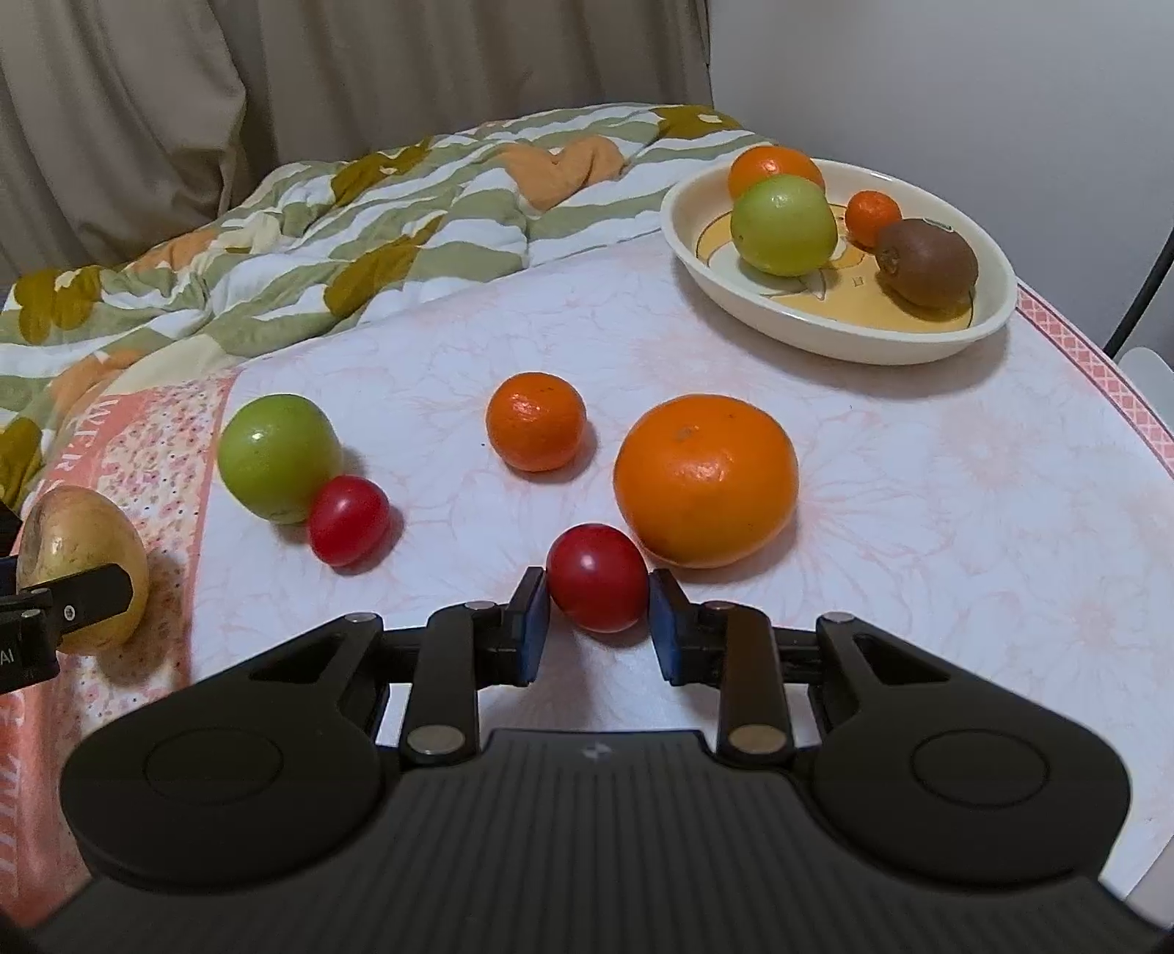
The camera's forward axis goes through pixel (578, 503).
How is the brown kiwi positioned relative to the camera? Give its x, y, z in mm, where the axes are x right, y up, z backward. (164, 93, -223)
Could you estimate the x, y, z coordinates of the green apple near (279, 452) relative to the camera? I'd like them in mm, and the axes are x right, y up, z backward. (-116, 0, -178)
